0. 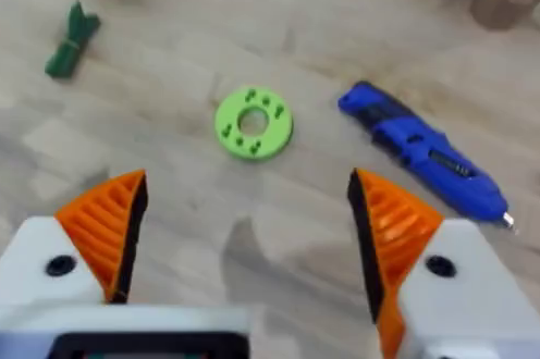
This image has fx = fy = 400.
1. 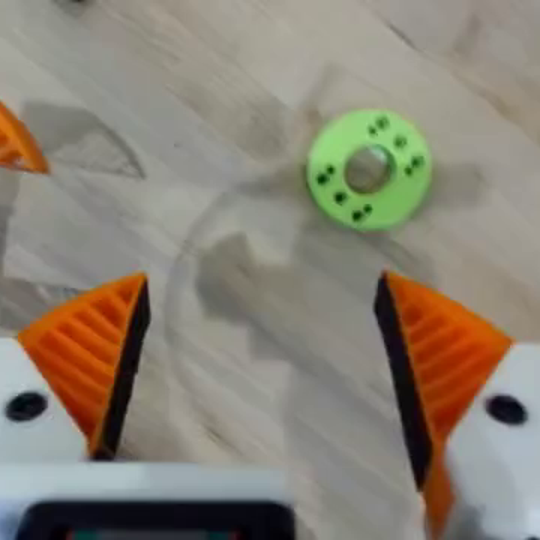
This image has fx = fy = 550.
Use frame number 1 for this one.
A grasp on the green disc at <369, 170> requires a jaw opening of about 0.088 meters.
